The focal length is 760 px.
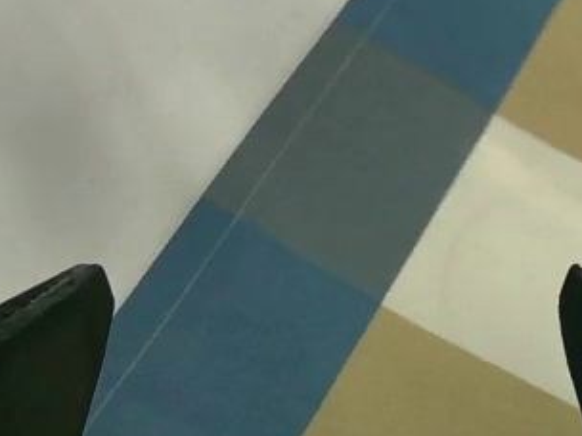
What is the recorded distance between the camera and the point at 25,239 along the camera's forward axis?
0.385 meters

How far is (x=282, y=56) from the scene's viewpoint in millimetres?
437

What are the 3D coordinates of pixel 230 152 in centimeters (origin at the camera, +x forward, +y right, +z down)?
(41.4, -3.3, -3.6)

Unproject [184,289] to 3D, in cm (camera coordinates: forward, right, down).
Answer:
(38.6, -5.3, 3.6)

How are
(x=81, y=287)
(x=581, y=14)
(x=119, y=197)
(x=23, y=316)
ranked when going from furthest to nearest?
(x=581, y=14)
(x=119, y=197)
(x=81, y=287)
(x=23, y=316)

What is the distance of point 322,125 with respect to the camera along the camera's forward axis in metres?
0.424

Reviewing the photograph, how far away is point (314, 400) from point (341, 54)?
198 millimetres

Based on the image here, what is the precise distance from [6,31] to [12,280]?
142 mm

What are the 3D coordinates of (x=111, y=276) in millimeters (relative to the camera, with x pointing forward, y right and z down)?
(385, -89, 29)

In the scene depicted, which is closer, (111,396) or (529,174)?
(111,396)

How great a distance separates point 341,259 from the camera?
1.318 feet

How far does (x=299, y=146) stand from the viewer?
16.47 inches

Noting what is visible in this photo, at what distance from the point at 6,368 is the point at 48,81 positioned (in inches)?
13.14

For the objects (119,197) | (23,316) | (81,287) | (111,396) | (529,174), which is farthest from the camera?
(529,174)

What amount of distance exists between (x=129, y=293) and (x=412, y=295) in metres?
0.146

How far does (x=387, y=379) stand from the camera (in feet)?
1.260

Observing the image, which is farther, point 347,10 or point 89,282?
point 347,10

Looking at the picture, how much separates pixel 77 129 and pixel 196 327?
0.125 meters

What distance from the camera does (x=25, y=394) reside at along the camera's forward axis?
0.114 meters

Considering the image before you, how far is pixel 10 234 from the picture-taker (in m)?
0.385

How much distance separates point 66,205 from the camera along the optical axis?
1.289ft

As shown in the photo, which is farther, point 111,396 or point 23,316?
point 111,396

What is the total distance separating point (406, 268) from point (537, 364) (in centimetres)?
8.5
